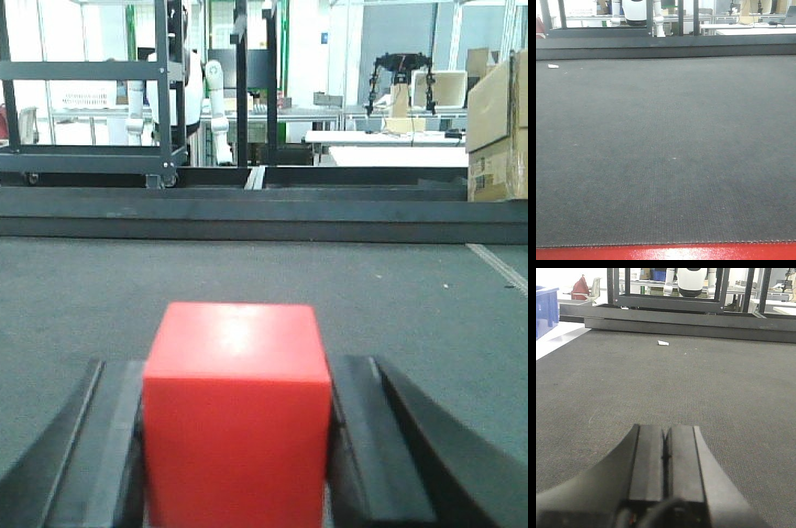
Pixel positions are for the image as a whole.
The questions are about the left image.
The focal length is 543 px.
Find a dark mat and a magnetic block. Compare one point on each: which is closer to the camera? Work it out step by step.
Dark mat: at (10, 319), depth ≈ 70.2 cm
Magnetic block: at (237, 418), depth ≈ 8.9 cm
Comparison: 8.9 < 70.2
Answer: magnetic block
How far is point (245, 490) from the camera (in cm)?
9.4
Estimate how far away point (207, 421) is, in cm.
9.0
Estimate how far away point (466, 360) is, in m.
0.59
